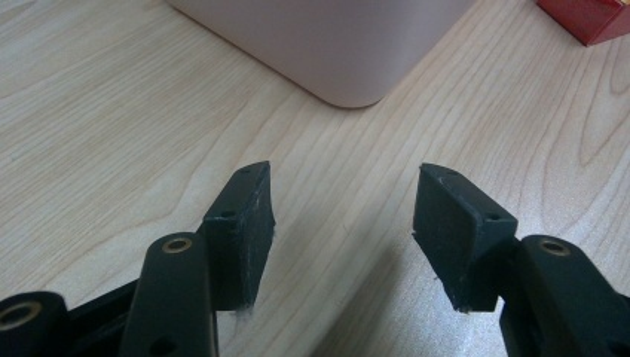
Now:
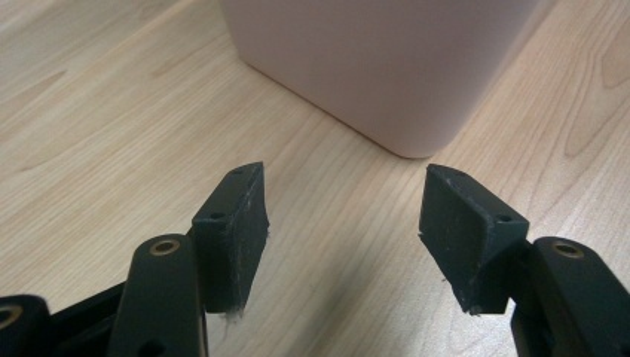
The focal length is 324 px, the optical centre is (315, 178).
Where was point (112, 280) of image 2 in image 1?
[94, 227]
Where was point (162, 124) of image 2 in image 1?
[155, 58]
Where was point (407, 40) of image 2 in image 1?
out of view
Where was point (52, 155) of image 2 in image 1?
[17, 89]
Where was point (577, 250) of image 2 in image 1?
on the gripper
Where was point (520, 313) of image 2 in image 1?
on the gripper
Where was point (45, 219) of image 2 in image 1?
[6, 159]
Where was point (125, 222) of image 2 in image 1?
[111, 162]
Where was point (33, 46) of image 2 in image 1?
out of view
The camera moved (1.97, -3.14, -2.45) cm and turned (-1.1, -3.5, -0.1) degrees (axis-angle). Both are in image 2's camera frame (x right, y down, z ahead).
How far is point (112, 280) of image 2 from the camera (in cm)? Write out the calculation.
Match in image 1: (94, 227)
Lens distortion: small
With the camera's turn undone = (94, 227) rotated by (1.1, 3.5, 0.1) degrees = (122, 219)
Parallax in y = 219 - 280 = -61 px
Pixels from centre = 219 - 178 = 41 px
Depth = (focal length · move down - pixels from centre · move ahead) / parallax = (324 · (-3.14) - 41 · (-2.45)) / (-61) = (-1017.36 - (-100.45)) / (-61) = -916.91 / (-61) = 15.0 cm
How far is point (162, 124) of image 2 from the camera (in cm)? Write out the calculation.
Match in image 1: (155, 58)
Lens distortion: small
With the camera's turn undone = (155, 58) rotated by (1.1, 3.5, 0.1) degrees = (178, 54)
Parallax in y = 54 - 124 = -70 px
Pixels from centre = 54 - 178 = -124 px
Depth = (focal length · move down - pixels from centre · move ahead) / parallax = (324 · (-3.14) - (-124) · (-2.45)) / (-70) = (-1017.36 - 303.8) / (-70) = -1321.16 / (-70) = 18.9 cm
